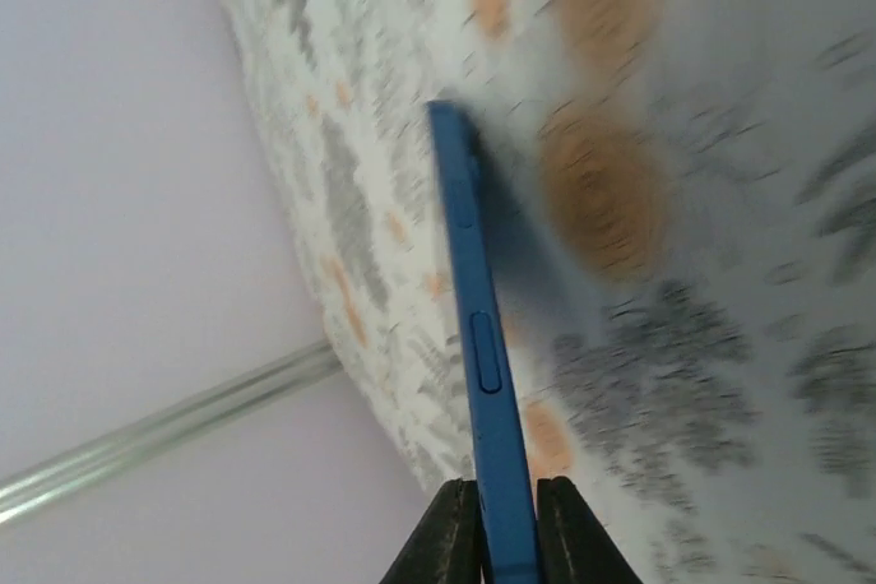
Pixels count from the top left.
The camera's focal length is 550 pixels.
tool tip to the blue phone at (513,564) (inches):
0.9
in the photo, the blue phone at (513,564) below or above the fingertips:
below
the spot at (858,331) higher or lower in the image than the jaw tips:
higher
